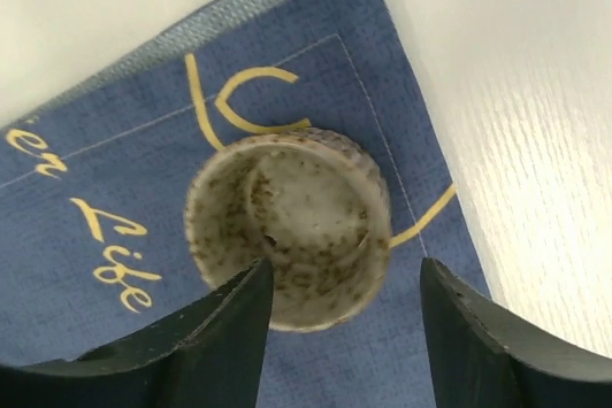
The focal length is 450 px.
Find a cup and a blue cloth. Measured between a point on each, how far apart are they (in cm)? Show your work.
Cup: pixel (296, 198), depth ≈ 17.7 cm
Blue cloth: pixel (86, 249), depth ≈ 21.1 cm
Difference across the image ≈ 10.7 cm
Depth difference = 21.1 - 17.7 = 3.4 cm
Distance = √(difference across the image² + depth difference²) = √(10.7² + 3.4²) = 11.2 cm
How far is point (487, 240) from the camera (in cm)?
18.3
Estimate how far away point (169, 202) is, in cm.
19.9
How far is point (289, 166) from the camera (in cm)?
17.2
